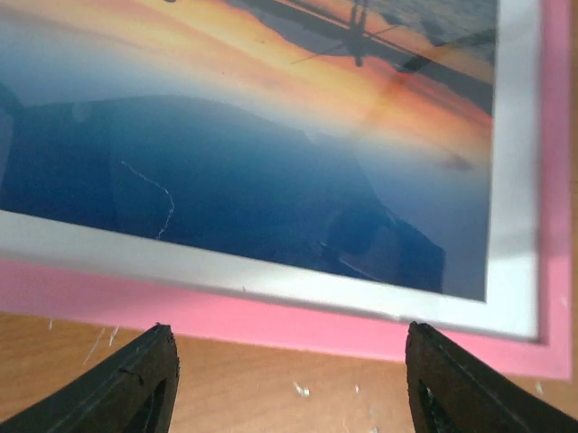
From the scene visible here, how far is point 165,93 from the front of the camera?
190 millimetres

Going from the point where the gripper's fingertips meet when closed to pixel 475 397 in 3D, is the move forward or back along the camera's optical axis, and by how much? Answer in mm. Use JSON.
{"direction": "back", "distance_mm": 33}

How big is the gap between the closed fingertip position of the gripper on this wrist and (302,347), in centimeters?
9.5

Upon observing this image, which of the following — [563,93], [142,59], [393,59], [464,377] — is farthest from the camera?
[563,93]

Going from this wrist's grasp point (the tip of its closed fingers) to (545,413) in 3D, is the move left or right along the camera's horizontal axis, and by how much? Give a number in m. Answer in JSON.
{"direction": "right", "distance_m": 0.039}

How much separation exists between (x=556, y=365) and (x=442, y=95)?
207 millimetres

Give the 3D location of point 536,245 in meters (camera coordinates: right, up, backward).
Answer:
(0.185, -0.021, -0.259)

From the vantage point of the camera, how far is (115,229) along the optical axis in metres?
0.173

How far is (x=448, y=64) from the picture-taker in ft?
0.839

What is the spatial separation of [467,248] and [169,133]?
0.657 feet

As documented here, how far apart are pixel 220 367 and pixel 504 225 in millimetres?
215

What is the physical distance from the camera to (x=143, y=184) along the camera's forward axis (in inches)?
7.06

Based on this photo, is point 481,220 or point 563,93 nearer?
point 481,220

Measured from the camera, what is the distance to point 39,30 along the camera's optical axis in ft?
0.579

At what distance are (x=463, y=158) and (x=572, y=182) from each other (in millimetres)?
103

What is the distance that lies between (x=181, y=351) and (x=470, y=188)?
212mm

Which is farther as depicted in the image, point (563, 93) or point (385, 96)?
point (563, 93)

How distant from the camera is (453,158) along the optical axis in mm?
244

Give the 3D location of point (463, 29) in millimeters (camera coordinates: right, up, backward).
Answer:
(135, 143, -265)

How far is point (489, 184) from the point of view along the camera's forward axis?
251 millimetres

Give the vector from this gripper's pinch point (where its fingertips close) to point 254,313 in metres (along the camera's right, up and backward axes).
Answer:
(-0.018, -0.014, -0.085)

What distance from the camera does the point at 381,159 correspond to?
0.738 feet

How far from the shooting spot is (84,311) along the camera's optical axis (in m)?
0.166

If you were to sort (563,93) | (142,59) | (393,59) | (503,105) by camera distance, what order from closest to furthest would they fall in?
(142,59), (393,59), (503,105), (563,93)

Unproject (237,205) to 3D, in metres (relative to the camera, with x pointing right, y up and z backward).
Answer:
(-0.026, 0.007, -0.192)

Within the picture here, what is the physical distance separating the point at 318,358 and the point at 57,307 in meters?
0.135

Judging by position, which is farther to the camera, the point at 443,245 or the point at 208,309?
the point at 443,245
